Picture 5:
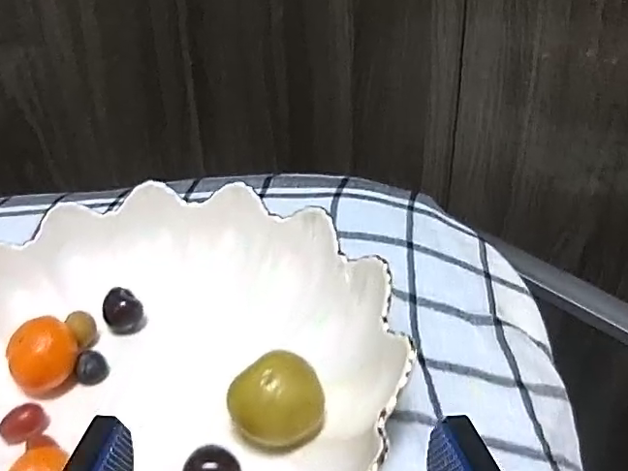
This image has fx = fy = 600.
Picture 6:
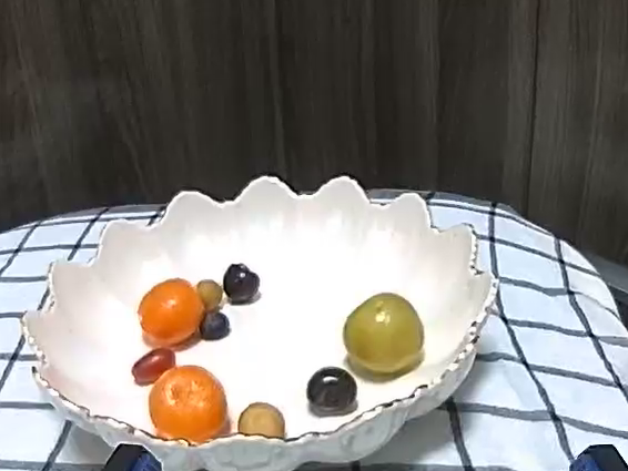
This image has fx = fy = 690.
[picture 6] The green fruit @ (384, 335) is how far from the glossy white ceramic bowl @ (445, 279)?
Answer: 70 millimetres
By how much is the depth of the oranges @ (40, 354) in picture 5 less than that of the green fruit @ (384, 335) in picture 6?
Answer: 72 millimetres
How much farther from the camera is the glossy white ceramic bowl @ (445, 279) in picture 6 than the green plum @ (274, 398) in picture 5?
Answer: 162 millimetres
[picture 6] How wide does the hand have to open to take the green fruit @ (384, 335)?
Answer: 47 millimetres
